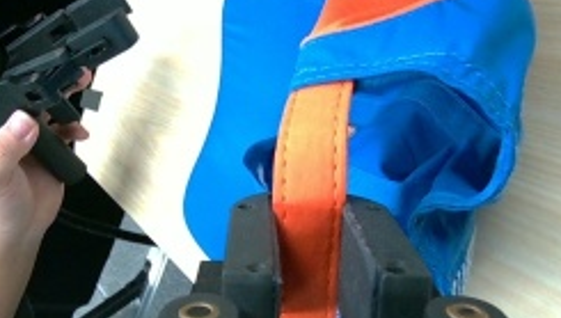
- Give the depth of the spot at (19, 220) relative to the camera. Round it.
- About 36 centimetres from the camera.
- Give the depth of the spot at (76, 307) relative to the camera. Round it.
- About 147 centimetres from the camera.
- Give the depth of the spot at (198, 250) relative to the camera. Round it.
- About 33 centimetres from the camera.
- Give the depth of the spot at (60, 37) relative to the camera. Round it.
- About 35 centimetres from the camera.
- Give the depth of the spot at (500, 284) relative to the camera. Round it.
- About 19 centimetres from the camera.
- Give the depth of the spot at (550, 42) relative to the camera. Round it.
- About 20 centimetres from the camera.
